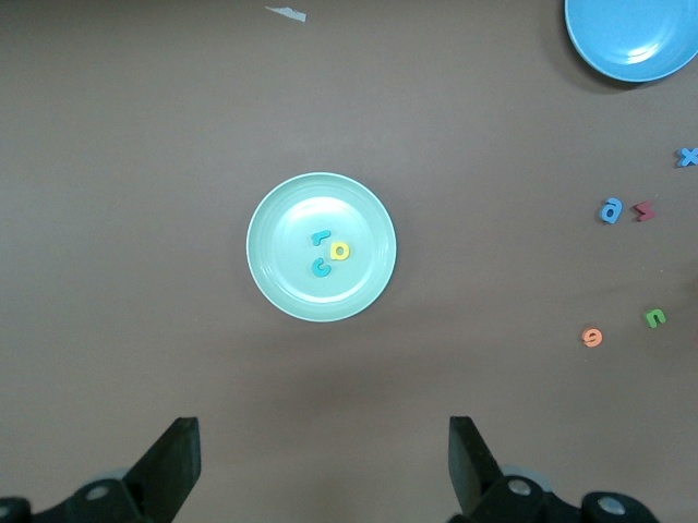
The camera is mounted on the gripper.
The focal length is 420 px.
The green plate seen at (321, 233) — how much sideways and how much up or down to line up?
left: 3.3 cm, then up: 7.0 cm
Depth of the green plate seen at (321, 233) from the viewer?
57.1 cm
